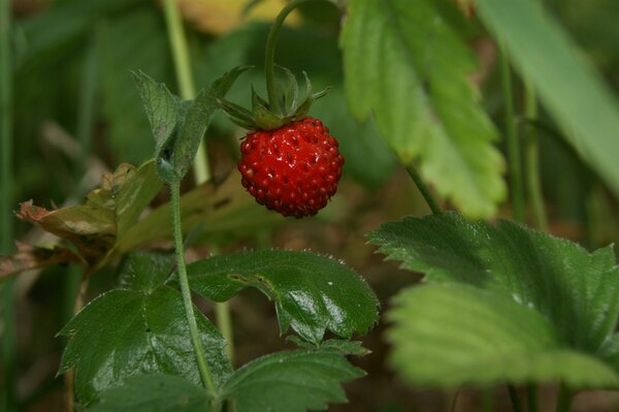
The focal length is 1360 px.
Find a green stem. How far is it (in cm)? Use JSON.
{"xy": [187, 290], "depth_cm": 14.8}
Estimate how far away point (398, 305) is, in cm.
12.8
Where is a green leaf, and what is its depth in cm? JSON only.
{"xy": [294, 289], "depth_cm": 15.9}
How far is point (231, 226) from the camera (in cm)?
19.1
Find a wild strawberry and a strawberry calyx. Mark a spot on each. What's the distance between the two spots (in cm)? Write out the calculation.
Wild strawberry: at (287, 153), depth: about 16.0 cm
Strawberry calyx: at (277, 111), depth: about 16.3 cm
Offset in the image plane: about 0.5 cm
Depth offset = 16.3 - 16.0 = 0.3 cm
Straight-line distance = sqrt(offset in the image plane^2 + depth offset^2) = sqrt(0.5^2 + 0.3^2) = 0.6 cm
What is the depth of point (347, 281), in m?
0.161
